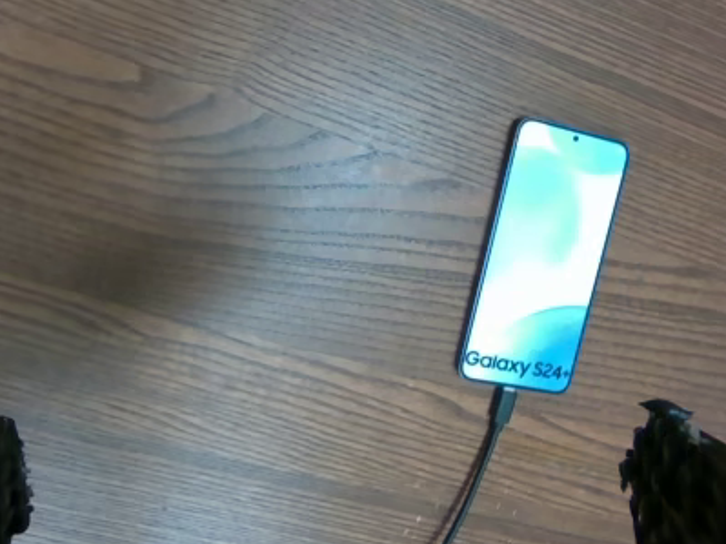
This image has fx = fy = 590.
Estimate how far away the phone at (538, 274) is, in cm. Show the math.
True span ≈ 15.6 cm
Endpoints: (511, 385), (575, 129)
Span in the image = √((575 − 511)² + (385 − 129)²) = 264 px
Distance from the camera = focal length × true span / span in the image = 590 × 15.6 / 264 = 34.9 cm
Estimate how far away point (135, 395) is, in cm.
32.4
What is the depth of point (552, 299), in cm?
35.0
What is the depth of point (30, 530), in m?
0.323
